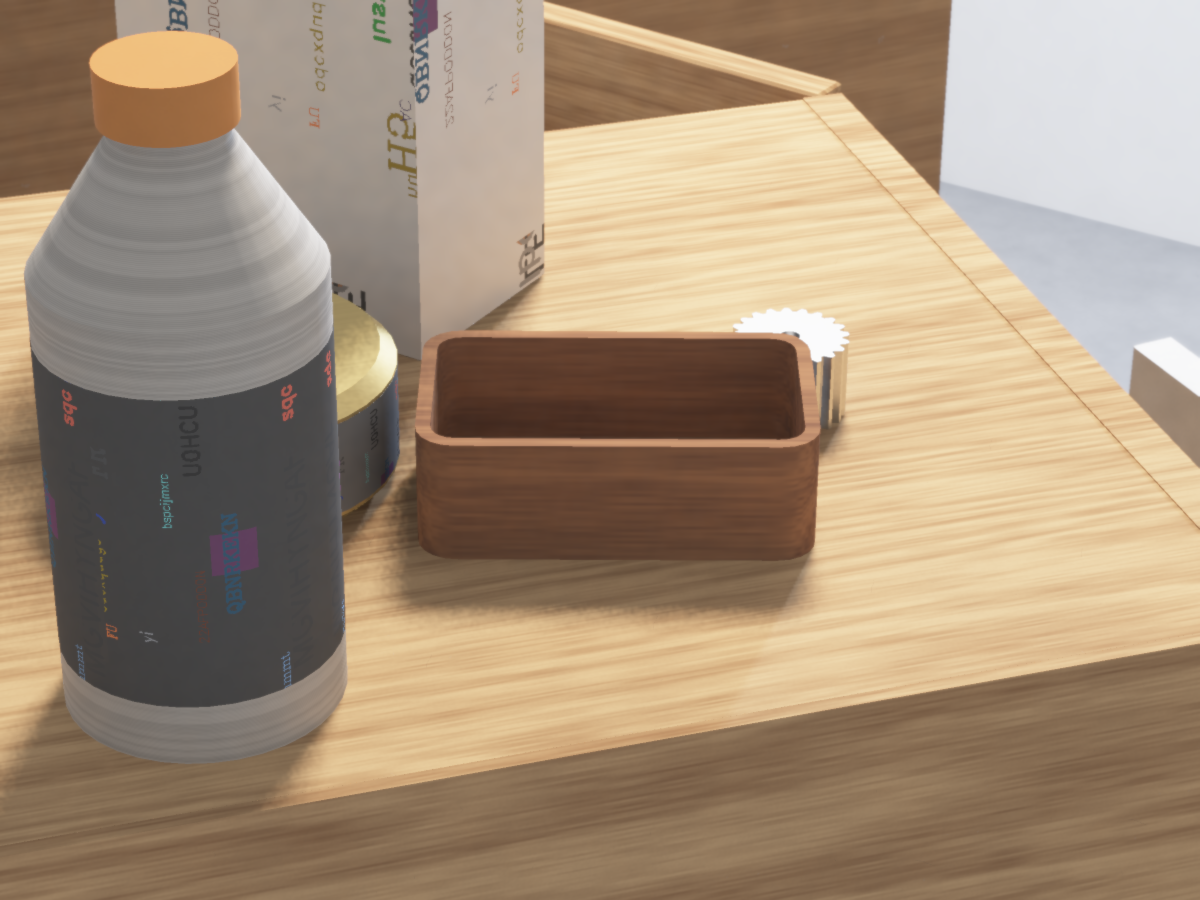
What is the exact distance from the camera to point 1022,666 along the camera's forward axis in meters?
0.72

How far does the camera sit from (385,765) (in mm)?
682

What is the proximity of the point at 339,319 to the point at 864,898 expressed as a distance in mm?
198

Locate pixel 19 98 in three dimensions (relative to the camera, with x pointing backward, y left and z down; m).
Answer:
(-1.323, 0.247, -0.150)

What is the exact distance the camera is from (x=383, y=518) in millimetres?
772

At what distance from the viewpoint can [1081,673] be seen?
28.31 inches

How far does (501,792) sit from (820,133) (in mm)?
352

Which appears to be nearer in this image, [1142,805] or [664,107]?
[1142,805]

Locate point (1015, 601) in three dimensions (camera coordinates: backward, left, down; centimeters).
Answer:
(-74.1, -9.9, 3.6)

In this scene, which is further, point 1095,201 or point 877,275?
point 1095,201

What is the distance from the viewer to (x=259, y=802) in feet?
2.20

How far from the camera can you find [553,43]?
41.67 inches

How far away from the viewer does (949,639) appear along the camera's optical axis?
72.6 cm

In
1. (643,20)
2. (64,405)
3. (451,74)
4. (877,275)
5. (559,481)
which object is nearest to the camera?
(64,405)

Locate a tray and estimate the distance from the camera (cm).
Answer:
(617, 476), 74.4 cm

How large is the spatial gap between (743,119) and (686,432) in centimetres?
21.0

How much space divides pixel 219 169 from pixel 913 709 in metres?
0.20

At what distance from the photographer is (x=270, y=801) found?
26.37 inches
